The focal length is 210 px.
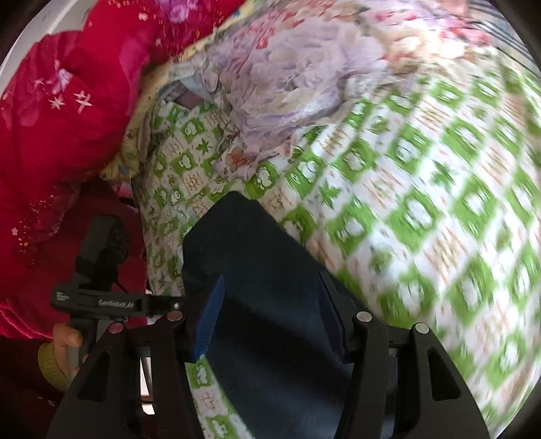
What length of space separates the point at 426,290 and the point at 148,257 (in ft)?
1.39

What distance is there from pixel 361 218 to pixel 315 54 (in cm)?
18.4

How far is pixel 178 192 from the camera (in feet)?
1.08

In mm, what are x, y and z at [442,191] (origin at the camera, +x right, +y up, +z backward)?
(142, 25, -124)

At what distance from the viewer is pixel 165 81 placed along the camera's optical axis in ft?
0.83

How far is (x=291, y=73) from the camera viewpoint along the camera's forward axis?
7.32 inches

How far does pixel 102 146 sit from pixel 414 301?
39.0cm

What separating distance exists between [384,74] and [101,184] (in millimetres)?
580

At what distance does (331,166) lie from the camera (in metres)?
0.20

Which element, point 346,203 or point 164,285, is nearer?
point 346,203

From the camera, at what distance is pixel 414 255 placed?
0.13m

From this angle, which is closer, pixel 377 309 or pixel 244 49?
pixel 377 309

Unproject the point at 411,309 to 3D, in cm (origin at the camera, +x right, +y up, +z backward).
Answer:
(10.7, -6.4, -11.8)

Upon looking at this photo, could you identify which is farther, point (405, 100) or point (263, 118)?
point (263, 118)

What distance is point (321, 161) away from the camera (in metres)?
0.21

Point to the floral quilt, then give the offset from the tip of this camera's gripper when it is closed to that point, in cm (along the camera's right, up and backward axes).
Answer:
(291, 74), offset (2.4, 20.0, -5.8)

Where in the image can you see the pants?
(264,270)

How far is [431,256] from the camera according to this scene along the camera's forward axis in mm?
121

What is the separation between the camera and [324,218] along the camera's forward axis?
0.19m
